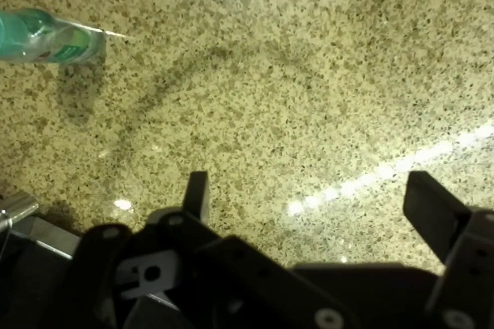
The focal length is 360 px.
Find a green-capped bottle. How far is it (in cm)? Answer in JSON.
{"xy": [31, 33], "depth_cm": 19.2}
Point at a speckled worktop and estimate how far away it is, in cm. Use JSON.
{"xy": [269, 110], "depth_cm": 28.7}
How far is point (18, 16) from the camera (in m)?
0.186
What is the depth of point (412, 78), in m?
0.279
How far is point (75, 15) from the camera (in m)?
0.278
